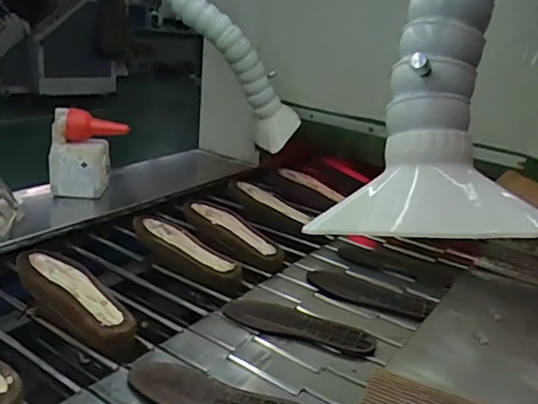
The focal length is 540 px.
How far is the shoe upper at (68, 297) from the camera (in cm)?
85.2
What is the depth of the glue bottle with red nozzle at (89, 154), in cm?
124.5
